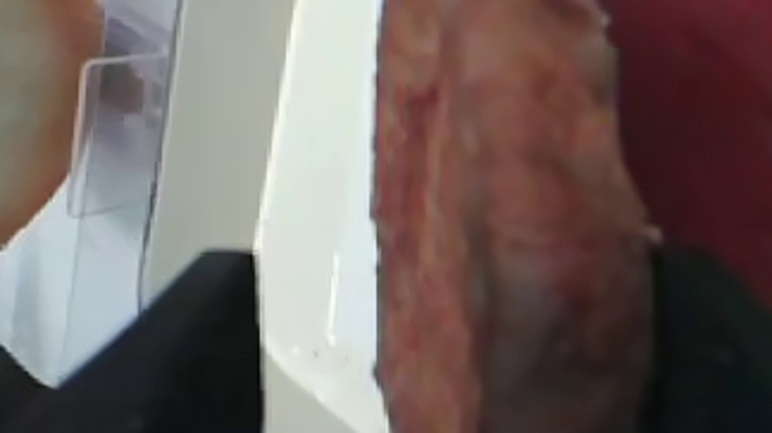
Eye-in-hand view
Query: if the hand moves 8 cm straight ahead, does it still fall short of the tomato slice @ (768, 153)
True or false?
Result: false
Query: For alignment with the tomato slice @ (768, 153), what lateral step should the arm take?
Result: 1.6 in right to line up with the tomato slice @ (768, 153).
